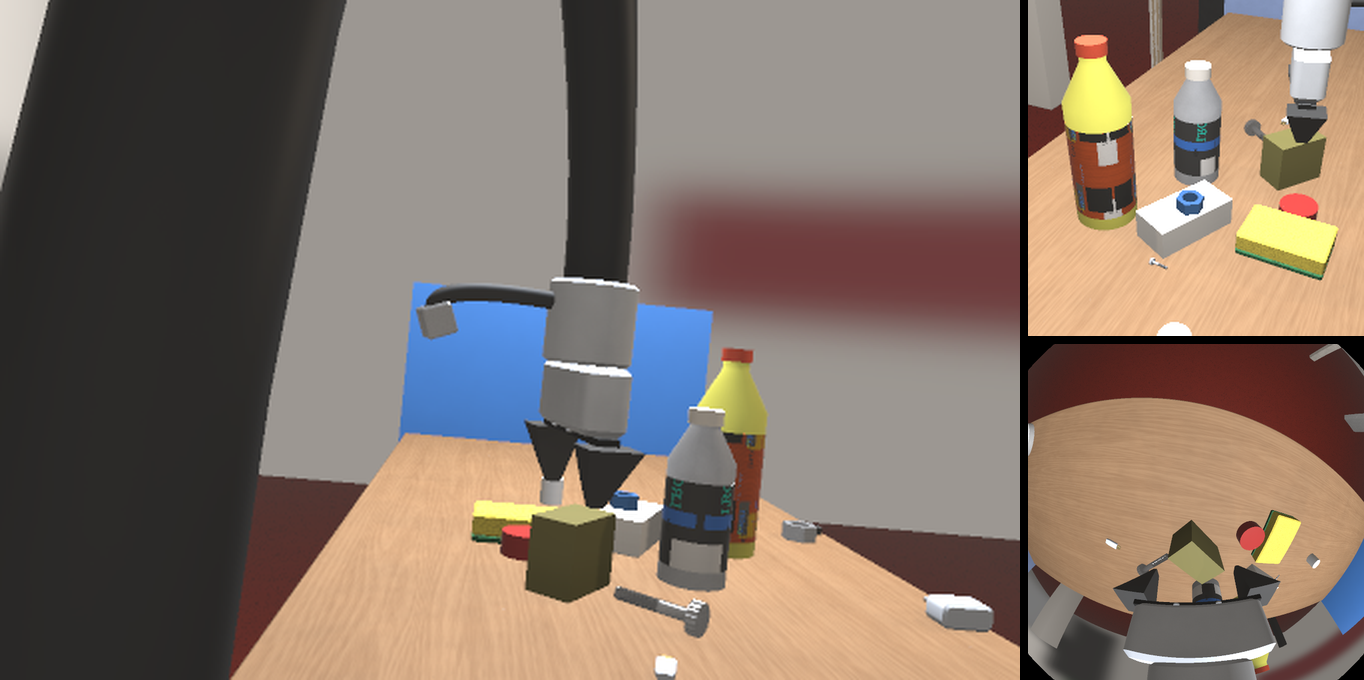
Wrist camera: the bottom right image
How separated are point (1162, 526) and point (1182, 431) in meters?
0.14

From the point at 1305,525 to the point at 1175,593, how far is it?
1.028 ft

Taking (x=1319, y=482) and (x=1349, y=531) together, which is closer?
(x=1319, y=482)

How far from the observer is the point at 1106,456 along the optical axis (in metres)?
0.16

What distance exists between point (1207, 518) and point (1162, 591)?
0.655 feet

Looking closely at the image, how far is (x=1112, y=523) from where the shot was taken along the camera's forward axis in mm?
201

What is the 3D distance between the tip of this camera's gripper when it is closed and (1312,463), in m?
0.27

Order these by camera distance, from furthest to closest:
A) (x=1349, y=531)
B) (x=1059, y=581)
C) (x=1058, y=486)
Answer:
(x=1059, y=581) → (x=1349, y=531) → (x=1058, y=486)

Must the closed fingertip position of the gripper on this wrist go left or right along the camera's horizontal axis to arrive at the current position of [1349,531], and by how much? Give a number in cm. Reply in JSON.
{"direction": "right", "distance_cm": 51.2}

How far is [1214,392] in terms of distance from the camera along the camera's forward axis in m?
0.80

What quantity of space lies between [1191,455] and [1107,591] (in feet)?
1.26

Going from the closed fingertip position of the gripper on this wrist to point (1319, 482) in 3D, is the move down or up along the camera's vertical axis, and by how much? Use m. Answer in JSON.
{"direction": "up", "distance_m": 0.127}

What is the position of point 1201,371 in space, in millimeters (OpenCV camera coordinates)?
(48, -1179, 709)

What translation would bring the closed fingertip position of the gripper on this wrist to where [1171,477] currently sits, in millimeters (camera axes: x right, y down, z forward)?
(-34, -115, 35)

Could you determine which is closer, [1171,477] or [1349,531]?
[1171,477]

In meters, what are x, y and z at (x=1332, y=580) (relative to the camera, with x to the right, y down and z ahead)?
(0.620, 0.313, 0.342)

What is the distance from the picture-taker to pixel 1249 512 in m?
0.20

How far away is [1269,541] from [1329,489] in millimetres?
197

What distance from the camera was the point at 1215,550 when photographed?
19.9 cm

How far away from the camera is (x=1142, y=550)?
0.723 ft

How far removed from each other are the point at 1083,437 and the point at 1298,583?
0.62m

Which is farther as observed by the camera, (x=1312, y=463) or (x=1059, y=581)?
(x=1059, y=581)

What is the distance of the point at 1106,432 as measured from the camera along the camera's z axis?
0.488 feet

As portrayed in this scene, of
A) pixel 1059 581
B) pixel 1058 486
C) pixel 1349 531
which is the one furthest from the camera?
pixel 1059 581

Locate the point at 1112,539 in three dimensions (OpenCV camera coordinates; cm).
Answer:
(-15.1, 5.0, 21.2)

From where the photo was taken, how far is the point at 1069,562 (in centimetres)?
23.7

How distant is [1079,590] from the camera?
282mm
